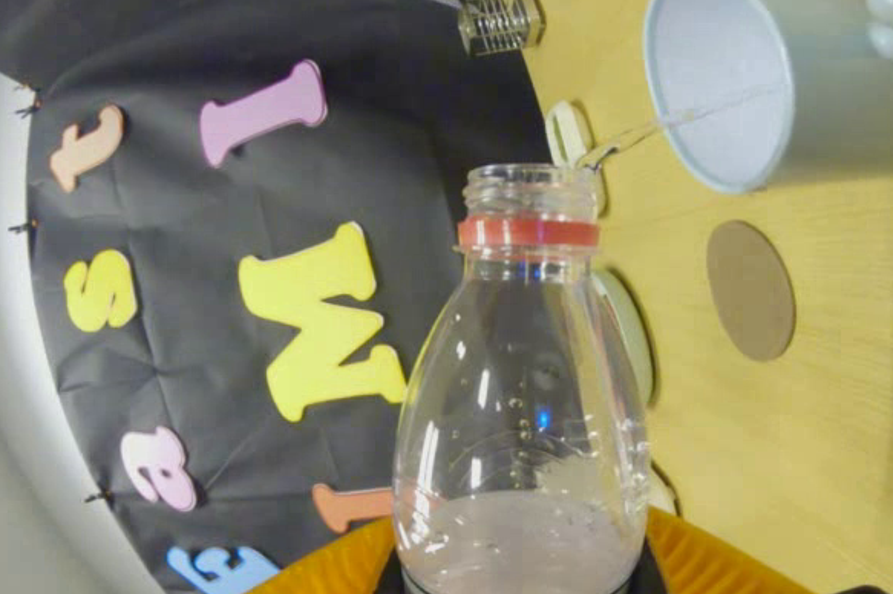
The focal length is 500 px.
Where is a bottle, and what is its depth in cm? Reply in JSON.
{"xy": [521, 435], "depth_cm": 9.2}
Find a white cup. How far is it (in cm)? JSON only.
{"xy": [814, 65], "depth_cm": 9.1}
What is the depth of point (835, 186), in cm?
20.7
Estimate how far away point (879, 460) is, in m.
0.202
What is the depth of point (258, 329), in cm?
90.0
